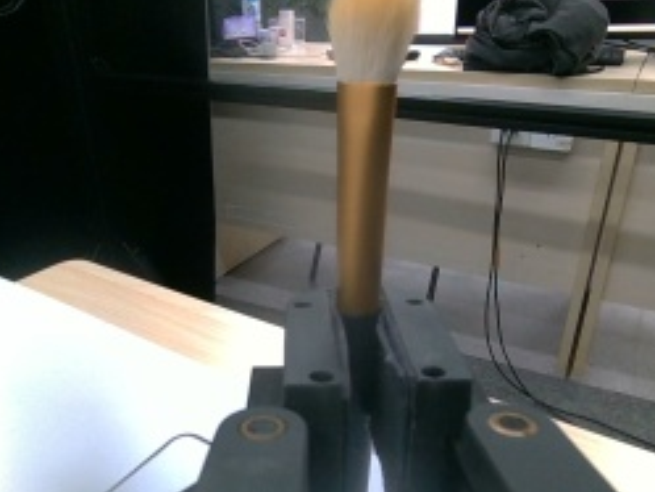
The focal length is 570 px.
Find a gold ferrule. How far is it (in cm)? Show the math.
Pixel: (364, 98)
Edge pixels: (366, 82), (366, 314)
Apparent size = 314 - 82 = 232 px
Real size: about 3.7 cm
Depth = focal length * real size / apparent size = 570 * 3.7 / 232 = 9.1 cm
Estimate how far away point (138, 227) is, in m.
1.540
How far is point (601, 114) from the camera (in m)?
0.857
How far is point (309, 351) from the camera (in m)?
0.086
